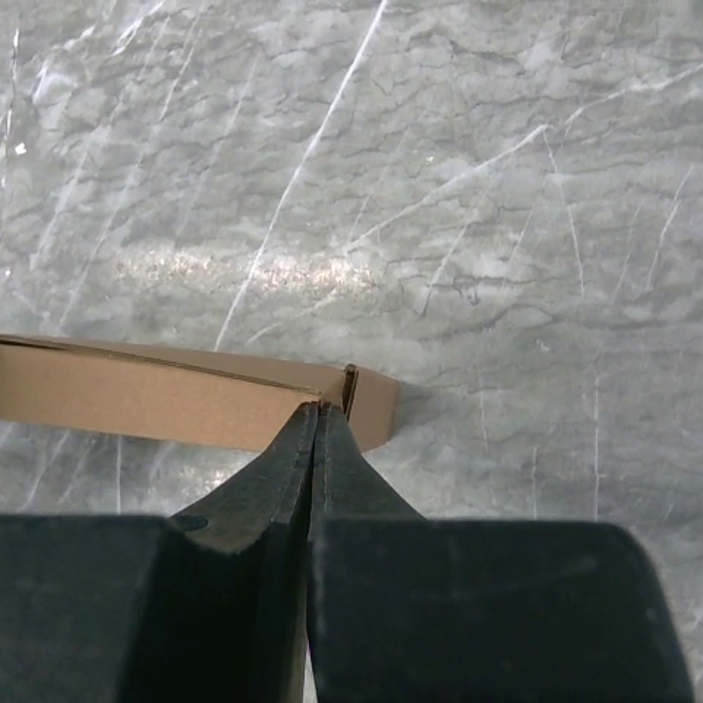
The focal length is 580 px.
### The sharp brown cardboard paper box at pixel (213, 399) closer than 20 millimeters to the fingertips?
no

